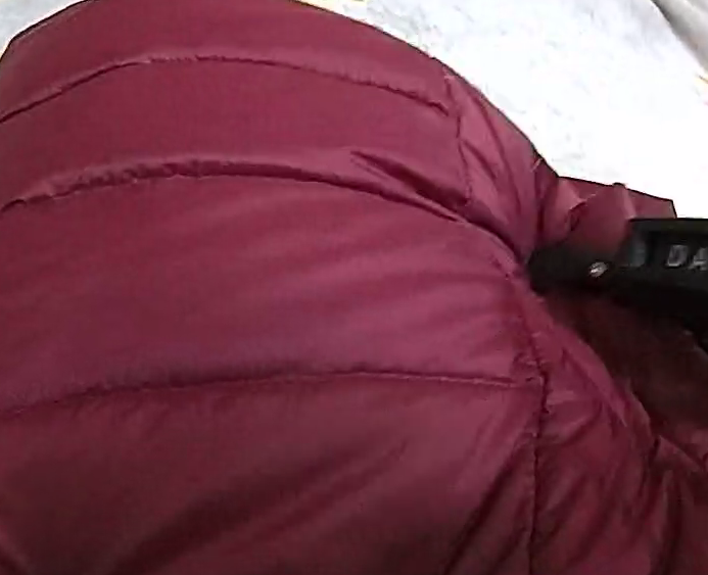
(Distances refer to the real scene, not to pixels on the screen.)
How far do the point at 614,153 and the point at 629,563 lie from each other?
0.310 meters

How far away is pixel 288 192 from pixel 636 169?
0.308 meters

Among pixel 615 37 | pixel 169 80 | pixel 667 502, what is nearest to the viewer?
pixel 667 502

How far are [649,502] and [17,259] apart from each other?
0.152 metres

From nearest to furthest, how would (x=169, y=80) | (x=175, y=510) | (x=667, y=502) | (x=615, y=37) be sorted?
(x=175, y=510) → (x=667, y=502) → (x=169, y=80) → (x=615, y=37)

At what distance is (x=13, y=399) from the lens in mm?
109

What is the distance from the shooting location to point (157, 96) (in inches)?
5.89

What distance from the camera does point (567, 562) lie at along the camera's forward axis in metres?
0.116

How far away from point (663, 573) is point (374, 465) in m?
0.070

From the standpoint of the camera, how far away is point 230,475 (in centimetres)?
10.4

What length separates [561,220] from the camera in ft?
0.630

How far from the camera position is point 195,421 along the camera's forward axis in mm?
108

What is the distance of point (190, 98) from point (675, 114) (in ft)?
1.302

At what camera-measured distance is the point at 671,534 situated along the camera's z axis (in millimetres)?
121

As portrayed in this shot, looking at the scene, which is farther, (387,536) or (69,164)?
(69,164)

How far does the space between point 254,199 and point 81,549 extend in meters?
0.080

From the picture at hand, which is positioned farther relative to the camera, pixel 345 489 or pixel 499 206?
pixel 499 206

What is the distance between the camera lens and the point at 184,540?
100 millimetres

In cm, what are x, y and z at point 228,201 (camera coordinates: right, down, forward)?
(-2.6, -1.9, 13.4)

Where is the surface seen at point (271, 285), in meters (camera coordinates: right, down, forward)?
(-0.016, 0.000, 0.124)

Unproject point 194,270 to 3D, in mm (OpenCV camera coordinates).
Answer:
(-31, -4, 123)

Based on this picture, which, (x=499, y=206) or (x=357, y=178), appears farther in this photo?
(x=499, y=206)

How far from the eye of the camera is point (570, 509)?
12.2 cm
